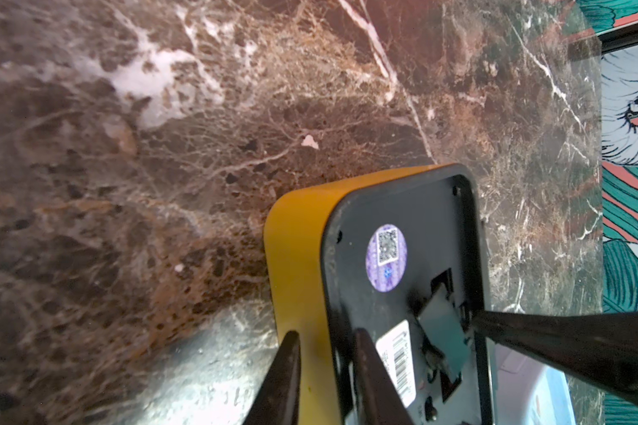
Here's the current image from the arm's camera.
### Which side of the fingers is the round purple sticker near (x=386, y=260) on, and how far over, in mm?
23 right

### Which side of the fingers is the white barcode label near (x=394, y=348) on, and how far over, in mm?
27 right

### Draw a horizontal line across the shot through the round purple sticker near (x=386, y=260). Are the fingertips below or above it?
below

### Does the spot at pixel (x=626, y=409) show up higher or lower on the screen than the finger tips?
lower

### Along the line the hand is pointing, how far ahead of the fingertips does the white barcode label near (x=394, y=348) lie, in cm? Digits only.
0.9

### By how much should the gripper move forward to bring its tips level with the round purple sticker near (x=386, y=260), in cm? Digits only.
2.1

